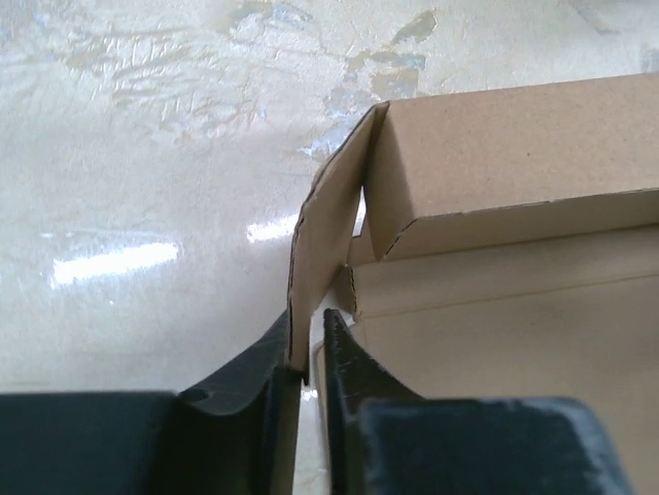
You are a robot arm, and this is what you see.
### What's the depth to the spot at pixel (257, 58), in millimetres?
214 mm

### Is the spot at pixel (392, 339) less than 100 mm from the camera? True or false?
False

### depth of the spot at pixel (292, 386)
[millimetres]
115 mm

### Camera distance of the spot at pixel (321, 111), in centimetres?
21.8 cm

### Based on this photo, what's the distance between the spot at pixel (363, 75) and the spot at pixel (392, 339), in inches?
5.7 in

